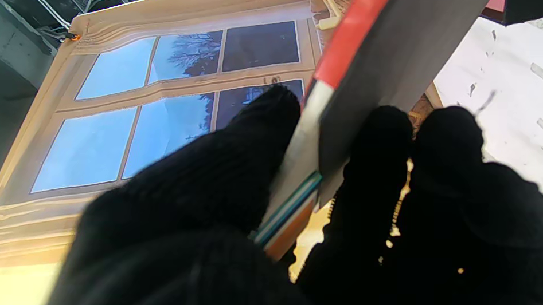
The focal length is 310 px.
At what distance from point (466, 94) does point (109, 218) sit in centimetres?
48.0

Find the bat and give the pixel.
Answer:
(375, 37)

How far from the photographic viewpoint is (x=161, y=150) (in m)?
0.742

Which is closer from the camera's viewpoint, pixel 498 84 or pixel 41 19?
pixel 498 84

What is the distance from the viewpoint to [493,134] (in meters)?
0.364

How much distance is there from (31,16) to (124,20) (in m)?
2.236

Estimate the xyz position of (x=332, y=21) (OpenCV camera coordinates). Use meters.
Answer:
(0.123, -0.260, 0.613)

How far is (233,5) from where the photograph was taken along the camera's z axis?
1.102 metres

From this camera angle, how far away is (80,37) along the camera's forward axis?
1.119 meters

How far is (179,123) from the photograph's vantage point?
2.568 feet

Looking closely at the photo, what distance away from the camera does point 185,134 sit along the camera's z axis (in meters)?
0.756

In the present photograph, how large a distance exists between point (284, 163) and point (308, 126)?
1.2cm

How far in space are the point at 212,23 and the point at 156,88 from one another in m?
0.320

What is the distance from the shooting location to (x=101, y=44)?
42.30 inches

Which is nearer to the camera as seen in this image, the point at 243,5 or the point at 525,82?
the point at 525,82

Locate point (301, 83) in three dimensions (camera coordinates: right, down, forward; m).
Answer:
(0.078, -0.174, 0.789)

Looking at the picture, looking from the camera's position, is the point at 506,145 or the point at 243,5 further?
the point at 243,5

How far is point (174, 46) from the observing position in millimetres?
1001
